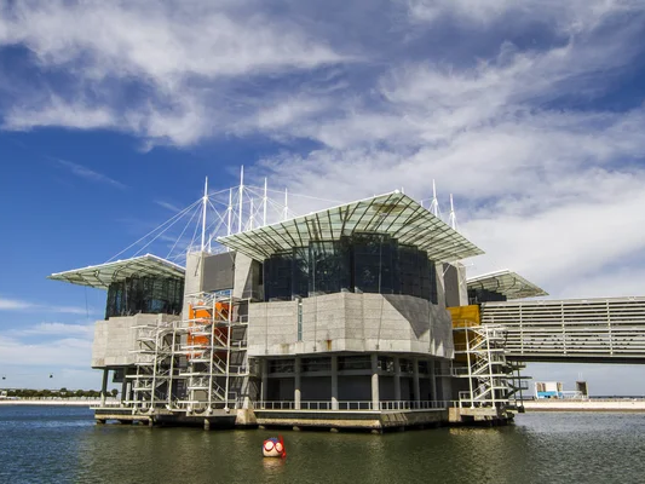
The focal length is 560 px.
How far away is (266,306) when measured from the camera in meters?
77.8

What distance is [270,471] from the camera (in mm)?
39085

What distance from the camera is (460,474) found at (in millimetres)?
37650

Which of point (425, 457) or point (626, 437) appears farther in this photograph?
point (626, 437)

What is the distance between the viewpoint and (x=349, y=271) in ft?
246

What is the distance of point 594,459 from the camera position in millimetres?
44804

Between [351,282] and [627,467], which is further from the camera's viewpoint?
[351,282]

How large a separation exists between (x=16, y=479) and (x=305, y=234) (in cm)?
4661

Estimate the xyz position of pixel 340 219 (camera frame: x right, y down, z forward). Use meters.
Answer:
(2.36, -2.88, 72.15)

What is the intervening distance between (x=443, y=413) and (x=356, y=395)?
497 inches

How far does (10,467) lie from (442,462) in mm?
33532

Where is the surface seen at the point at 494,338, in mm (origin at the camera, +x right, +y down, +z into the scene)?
(24462, 13723, 79364)

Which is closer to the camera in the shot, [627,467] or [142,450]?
[627,467]

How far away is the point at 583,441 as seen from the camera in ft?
194

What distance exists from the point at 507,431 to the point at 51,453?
52266mm

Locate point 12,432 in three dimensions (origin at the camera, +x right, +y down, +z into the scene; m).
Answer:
(-43.61, 26.86, 77.82)

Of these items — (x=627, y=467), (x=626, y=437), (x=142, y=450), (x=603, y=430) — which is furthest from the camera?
(x=603, y=430)

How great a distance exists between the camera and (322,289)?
7538 centimetres

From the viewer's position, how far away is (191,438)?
6160 cm

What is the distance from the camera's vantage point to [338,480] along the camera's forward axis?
35475 millimetres

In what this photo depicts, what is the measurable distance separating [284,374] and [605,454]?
1703 inches

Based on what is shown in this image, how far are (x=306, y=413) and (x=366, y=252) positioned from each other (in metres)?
22.5

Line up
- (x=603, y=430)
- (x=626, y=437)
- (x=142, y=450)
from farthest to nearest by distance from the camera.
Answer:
(x=603, y=430)
(x=626, y=437)
(x=142, y=450)
